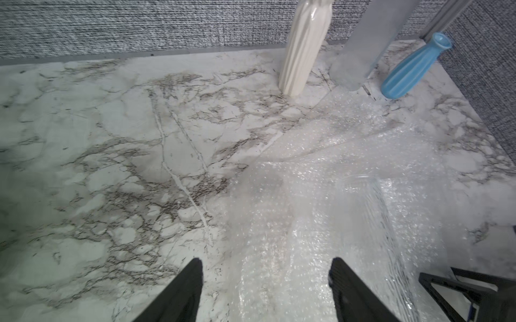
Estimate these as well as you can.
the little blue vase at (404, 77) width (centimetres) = 5
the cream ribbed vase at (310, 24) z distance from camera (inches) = 11
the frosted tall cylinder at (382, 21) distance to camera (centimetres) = 32
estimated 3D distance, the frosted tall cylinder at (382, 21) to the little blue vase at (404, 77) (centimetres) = 13
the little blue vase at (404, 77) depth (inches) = 15
